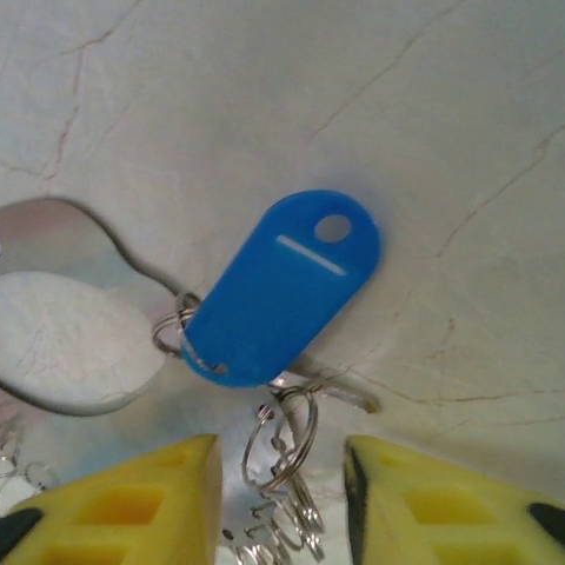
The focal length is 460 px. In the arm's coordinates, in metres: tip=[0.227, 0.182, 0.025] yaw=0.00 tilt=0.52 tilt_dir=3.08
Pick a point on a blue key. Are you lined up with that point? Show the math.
Blue key: pixel (280, 288)
Spot straight below the gripper: (315, 413)
Gap right in the image ~ -0.003 m
Gap up in the image ~ 0.035 m
Image right, in the arm's axes = (cos(yaw), sin(yaw)) = (cos(0.00), sin(0.00)) = (1.000, 0.000)
Image up, in the arm's axes = (-sin(yaw), cos(yaw)) = (0.000, 1.000)
Move = gap right * image right + gap up * image up = -0.003 * (1.000, 0.000) + 0.035 * (0.000, 1.000) = (-0.003, 0.035) m
New position = tip + move = (0.227, 0.182) + (-0.003, 0.035) = (0.224, 0.217) m
Distance to move = sqrt((-0.003)**2 + 0.035**2) = 0.035 m
Lined up (within 0.02 m)? 0.035 >= 0.02, so no
